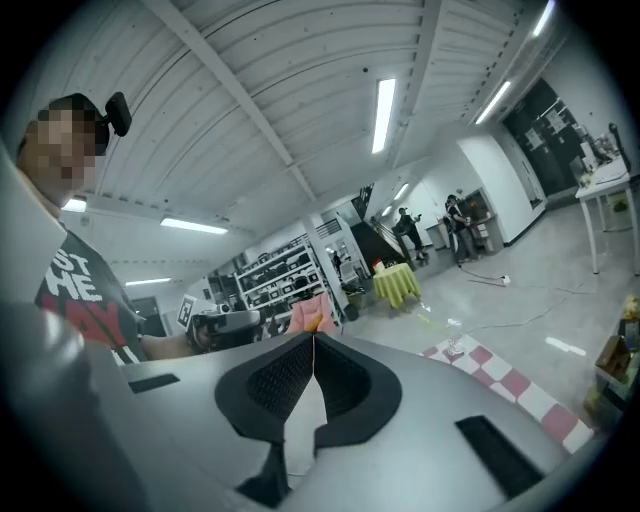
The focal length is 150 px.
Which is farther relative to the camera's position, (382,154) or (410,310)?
(382,154)

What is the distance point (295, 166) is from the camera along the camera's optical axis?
198.4 cm

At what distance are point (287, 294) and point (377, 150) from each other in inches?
120.14

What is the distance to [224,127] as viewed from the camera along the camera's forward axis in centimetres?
113.0

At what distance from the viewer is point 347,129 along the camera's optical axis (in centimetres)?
182.4

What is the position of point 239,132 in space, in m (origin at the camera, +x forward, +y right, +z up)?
(1.274, -0.868, 1.334)

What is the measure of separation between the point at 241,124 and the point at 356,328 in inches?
129.37

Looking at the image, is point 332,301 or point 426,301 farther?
point 332,301

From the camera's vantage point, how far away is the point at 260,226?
12.209ft

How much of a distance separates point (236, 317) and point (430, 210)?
5313 mm

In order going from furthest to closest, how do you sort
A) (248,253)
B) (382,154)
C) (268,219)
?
(248,253) → (268,219) → (382,154)

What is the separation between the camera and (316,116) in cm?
146.2

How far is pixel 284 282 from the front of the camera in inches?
128.25

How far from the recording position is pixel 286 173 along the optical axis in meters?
2.291

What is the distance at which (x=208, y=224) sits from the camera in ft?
6.632

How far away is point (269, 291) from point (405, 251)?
4.050 meters

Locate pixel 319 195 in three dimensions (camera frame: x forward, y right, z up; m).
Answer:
(3.427, 0.005, 1.395)

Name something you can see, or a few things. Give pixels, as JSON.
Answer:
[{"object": "cup", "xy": [455, 346]}]
